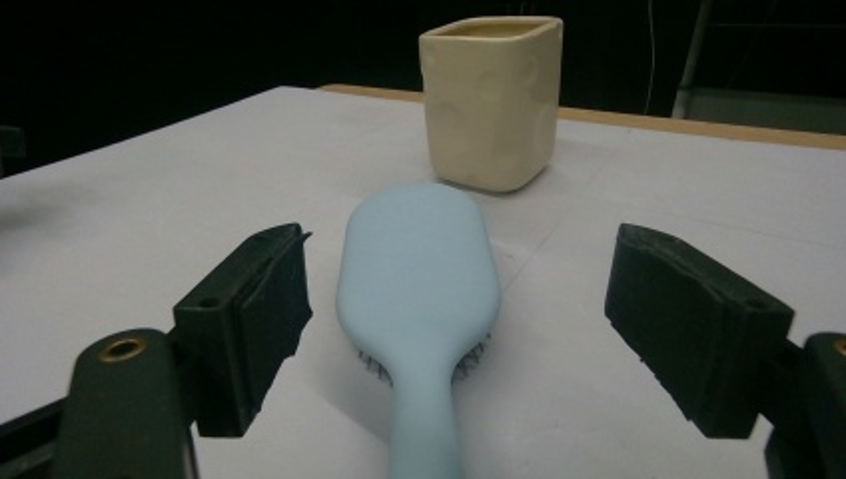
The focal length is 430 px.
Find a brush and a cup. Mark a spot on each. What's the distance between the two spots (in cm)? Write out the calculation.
Brush: pixel (418, 282), depth ≈ 18.4 cm
Cup: pixel (489, 54), depth ≈ 26.0 cm
Offset across the image ≈ 13.6 cm
Depth offset = 26.0 - 18.4 = 7.6 cm
Total distance = √(offset across the image² + depth offset²) = √(13.6² + 7.6²) = 15.6 cm
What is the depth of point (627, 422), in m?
0.163
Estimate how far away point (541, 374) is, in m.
0.184
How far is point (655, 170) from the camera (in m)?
0.328
